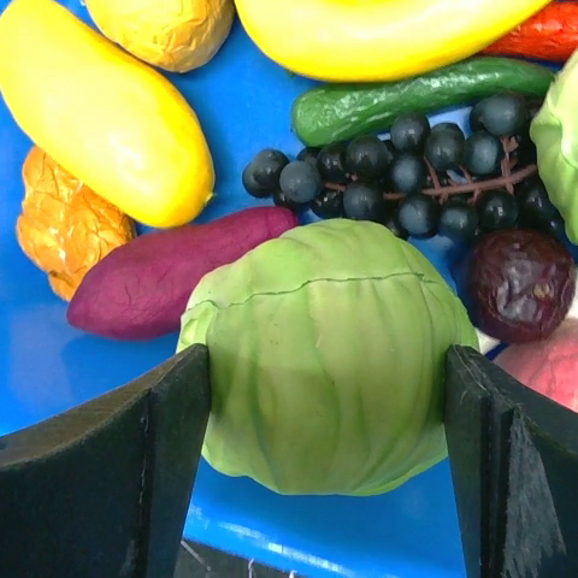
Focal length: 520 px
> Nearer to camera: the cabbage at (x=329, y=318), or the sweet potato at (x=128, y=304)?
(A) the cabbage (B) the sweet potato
(A)
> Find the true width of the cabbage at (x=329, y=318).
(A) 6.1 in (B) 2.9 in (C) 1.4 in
(B)
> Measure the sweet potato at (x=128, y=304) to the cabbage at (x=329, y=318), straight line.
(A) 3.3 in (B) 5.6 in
(B)
